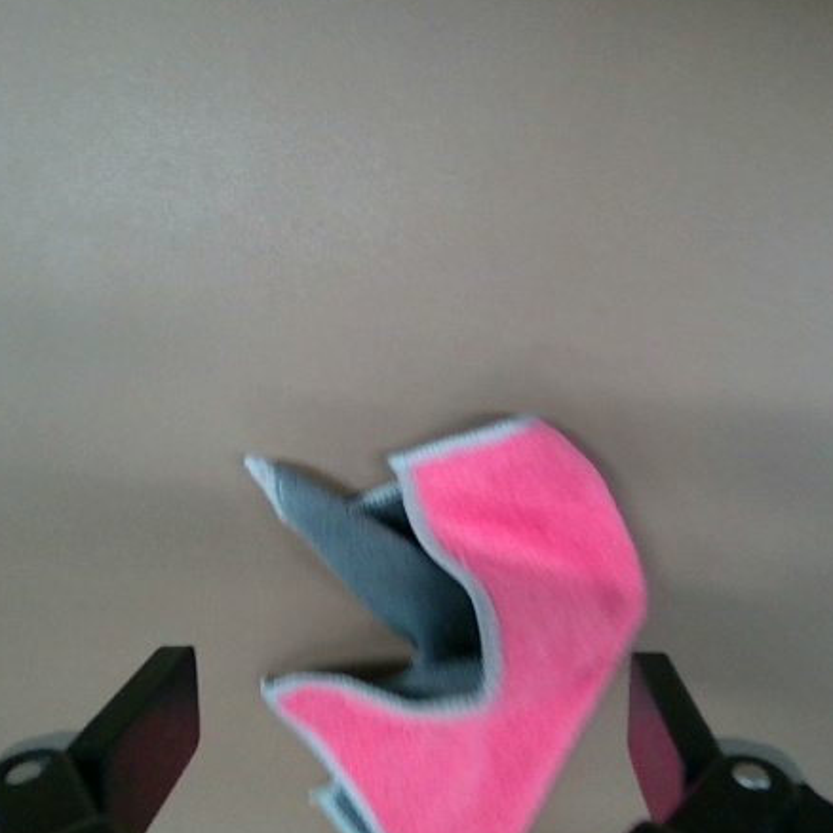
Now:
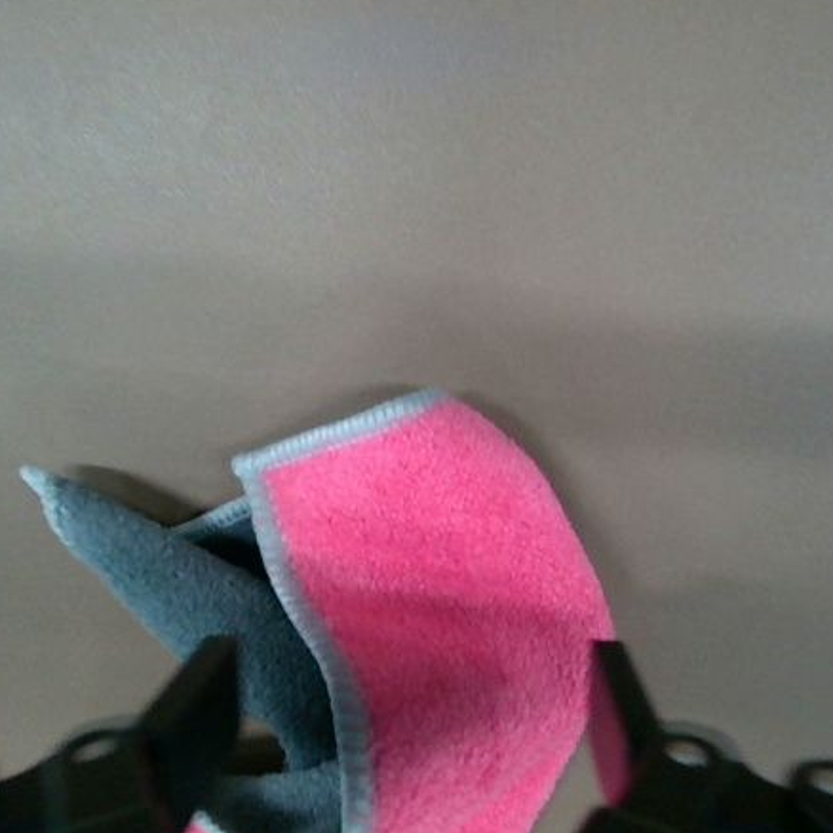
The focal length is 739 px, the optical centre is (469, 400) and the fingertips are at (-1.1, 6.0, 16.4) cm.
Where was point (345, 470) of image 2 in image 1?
[471, 468]
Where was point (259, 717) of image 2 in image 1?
[410, 630]
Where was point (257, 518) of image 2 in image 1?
[407, 498]
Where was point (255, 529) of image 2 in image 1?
[405, 506]
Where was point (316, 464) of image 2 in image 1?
[450, 463]
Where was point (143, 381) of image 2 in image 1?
[328, 401]
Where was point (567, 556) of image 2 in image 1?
[616, 530]
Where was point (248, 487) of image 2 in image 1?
[401, 477]
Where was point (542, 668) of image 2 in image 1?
[600, 603]
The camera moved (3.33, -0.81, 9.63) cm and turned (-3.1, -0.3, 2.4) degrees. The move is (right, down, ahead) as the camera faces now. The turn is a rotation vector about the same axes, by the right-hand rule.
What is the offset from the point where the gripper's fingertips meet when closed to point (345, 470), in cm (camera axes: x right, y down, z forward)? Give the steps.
In image 1: (471, 468)
Lens distortion: small
With the camera's turn undone = (471, 468) rotated by (3.1, 0.3, -2.4) degrees = (477, 428)
Disparity in x = 477 - 345 = 132 px
Pixels from centre = 477 - 469 = 8 px
Depth = (focal length * move right - pixels from centre * move ahead) / disparity = (739 * 3.33 - 8 * 9.63) / 132 = (2460.87 - 77.04) / 132 = 2383.83 / 132 = 18.1 cm
Right of the camera = (x - centre x) * depth / focal length = (345 - 469) * 18.1 / 739 = -3.0 cm
Down from the camera = (y - centre y) * depth / focal length = (470 - 400) * 18.1 / 739 = 1.7 cm
From the fingertips = (right, down, depth) - fingertips = (-3.0, 1.7, 18.1) - (-1.1, 6.0, 16.4) = (-1.9, -4.3, 1.7) cm
Between the fingers? no
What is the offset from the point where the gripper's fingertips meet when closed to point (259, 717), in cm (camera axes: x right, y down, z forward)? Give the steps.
In image 1: (410, 630)
Lens distortion: small
With the camera's turn undone = (410, 630) rotated by (3.1, 0.3, -2.4) degrees = (423, 589)
Disparity in x = 423 - 259 = 164 px
Pixels from centre = 423 - 469 = -46 px
Depth = (focal length * move right - pixels from centre * move ahead) / disparity = (739 * 3.33 - (-46) * 9.63) / 164 = (2460.87 - (-442.98)) / 164 = 2903.85 / 164 = 17.7 cm
Right of the camera = (x - centre x) * depth / focal length = (259 - 469) * 17.7 / 739 = -5.0 cm
Down from the camera = (y - centre y) * depth / focal length = (717 - 400) * 17.7 / 739 = 7.6 cm
From the fingertips = (right, down, depth) - fingertips = (-5.0, 7.6, 17.7) - (-1.1, 6.0, 16.4) = (-3.9, 1.6, 1.3) cm
Between the fingers? maybe
